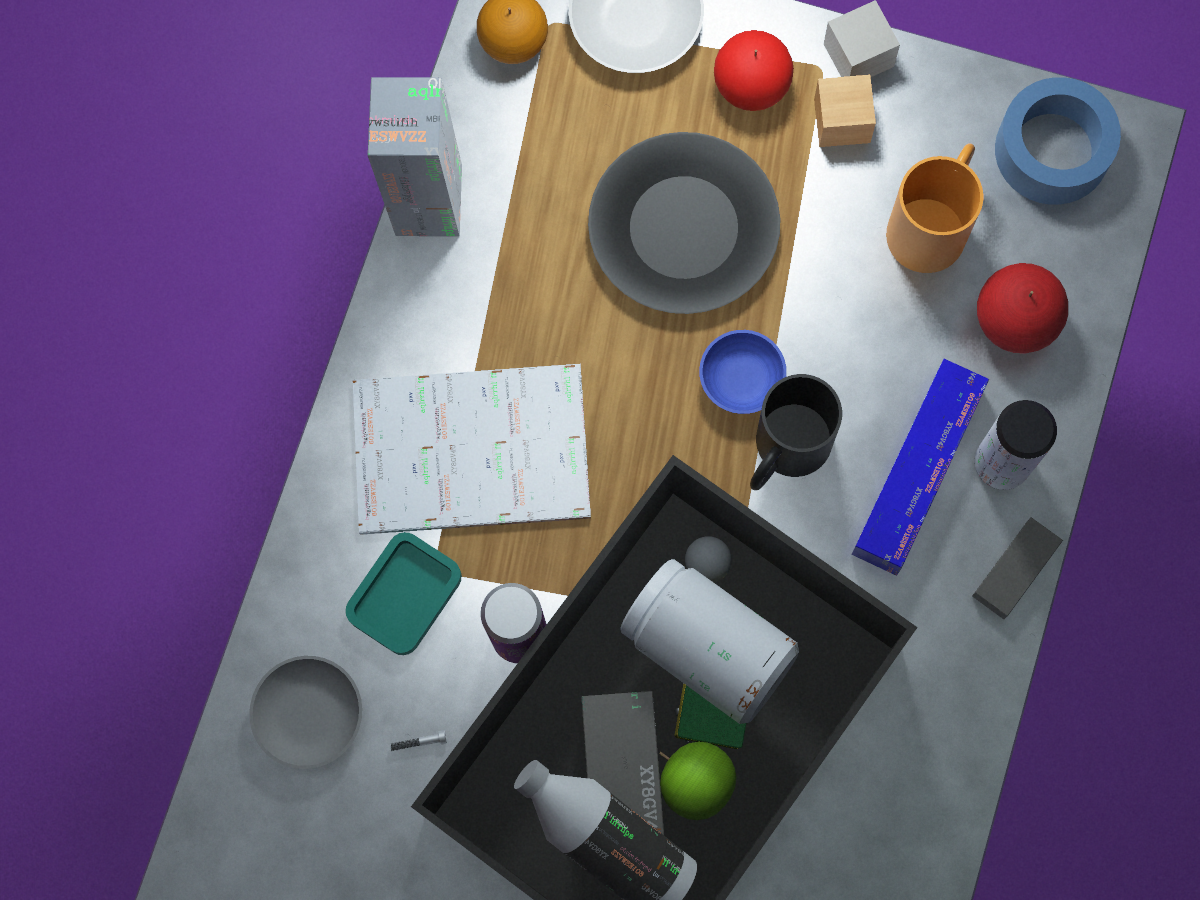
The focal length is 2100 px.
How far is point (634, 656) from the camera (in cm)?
192.7
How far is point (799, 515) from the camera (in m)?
1.958
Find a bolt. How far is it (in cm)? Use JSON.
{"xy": [420, 741], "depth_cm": 190.6}
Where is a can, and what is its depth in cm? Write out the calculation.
Pixel: (512, 619)
Edge pixels: (492, 642), (531, 590)
Apparent span = sqrt((531 - 492)^2 + (642 - 590)^2) = 65 px
Real span: about 5.6 cm
Depth = focal length * real span / apparent span = 2100 * 5.6 / 65 = 180.9 cm
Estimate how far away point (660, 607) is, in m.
1.805
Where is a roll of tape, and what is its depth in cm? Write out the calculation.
Pixel: (1073, 107)
Edge pixels: (1028, 198), (1086, 83)
Apparent span = sqrt((1086 - 1028)^2 + (198 - 83)^2) = 129 px
Real span: about 12.2 cm
Depth = focal length * real span / apparent span = 2100 * 12.2 / 129 = 198.6 cm
